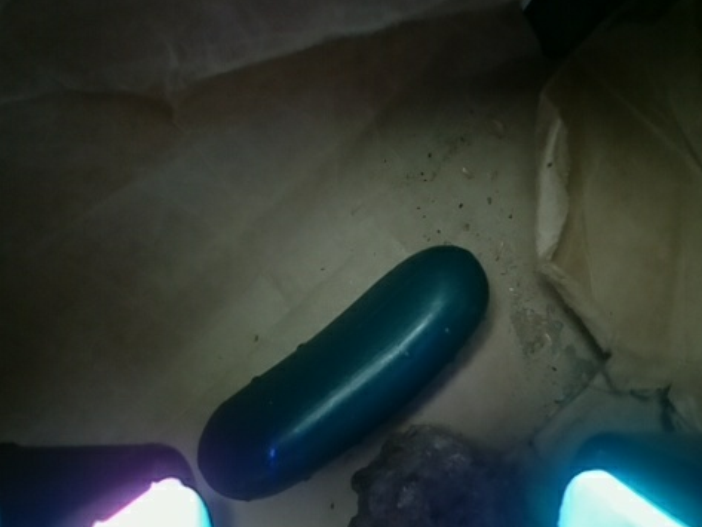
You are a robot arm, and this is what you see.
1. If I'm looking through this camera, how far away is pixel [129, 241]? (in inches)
4 inches.
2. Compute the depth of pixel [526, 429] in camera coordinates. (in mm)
110 millimeters.
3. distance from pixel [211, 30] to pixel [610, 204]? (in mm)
93 millimeters.
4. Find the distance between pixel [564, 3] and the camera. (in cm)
11 centimeters.
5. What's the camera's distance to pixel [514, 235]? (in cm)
12 centimeters.
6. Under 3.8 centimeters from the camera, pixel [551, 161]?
No.
